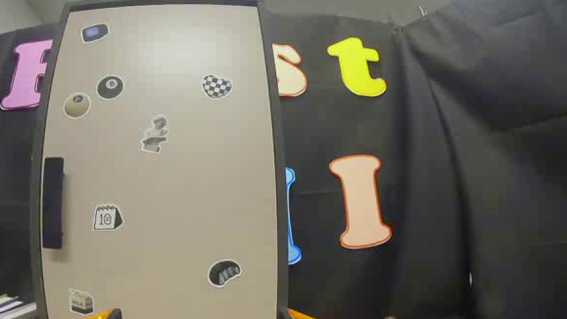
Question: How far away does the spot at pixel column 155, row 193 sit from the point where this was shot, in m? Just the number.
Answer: 0.401

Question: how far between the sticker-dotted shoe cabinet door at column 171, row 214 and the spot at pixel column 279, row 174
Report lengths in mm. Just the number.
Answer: 166

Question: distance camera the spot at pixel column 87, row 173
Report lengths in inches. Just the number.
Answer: 14.8

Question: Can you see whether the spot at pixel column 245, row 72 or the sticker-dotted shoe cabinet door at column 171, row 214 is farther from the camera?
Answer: spot at pixel column 245, row 72

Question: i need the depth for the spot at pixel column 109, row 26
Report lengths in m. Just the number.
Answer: 0.438

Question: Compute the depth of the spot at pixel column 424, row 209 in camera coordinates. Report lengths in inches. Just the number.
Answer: 33.7

